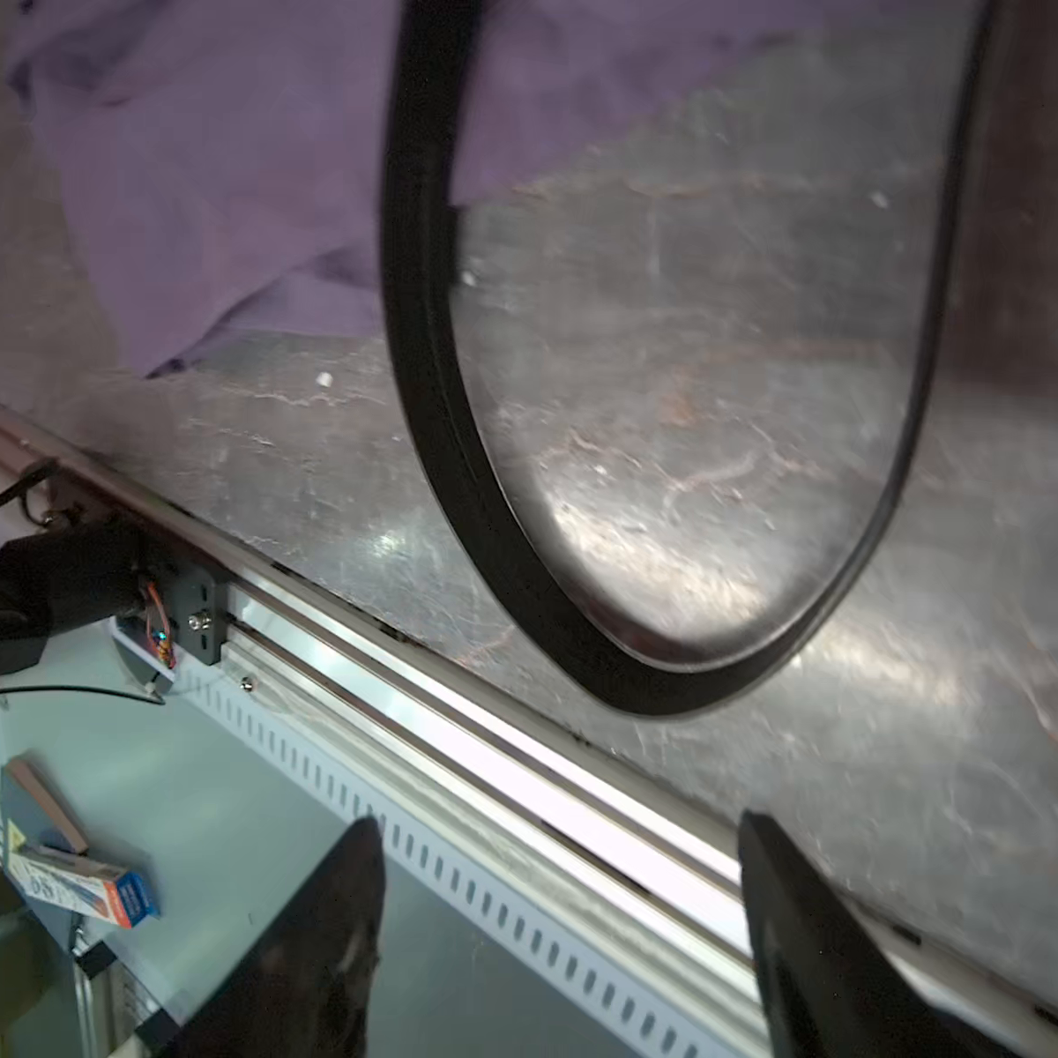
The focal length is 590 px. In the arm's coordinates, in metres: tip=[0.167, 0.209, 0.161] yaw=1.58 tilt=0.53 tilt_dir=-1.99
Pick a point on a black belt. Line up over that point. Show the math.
Black belt: at (648, 689)
Where the gripper would land: (752, 571)
Gap right in the picture ~ -0.038 m
Gap up in the picture ~ -0.055 m
Picture right, in the arm's axes = (cos(yaw), sin(yaw)) = (cos(1.58), sin(1.58)) = (-0.009, 1.000)
Picture up, in the arm's axes = (-sin(yaw), cos(yaw)) = (-1.000, -0.009)
Move = gap right * picture right + gap up * picture up = -0.038 * (-0.009, 1.000) + (-0.055) * (-1.000, -0.009) = (0.055, -0.038) m
New position = tip + move = (0.167, 0.209) + (0.055, -0.038) = (0.222, 0.171) m
Length of the move = sqrt(0.055**2 + (-0.038)**2) = 0.067 m
Lined up before moving (within 0.02 m)? 0.067 >= 0.02, so no
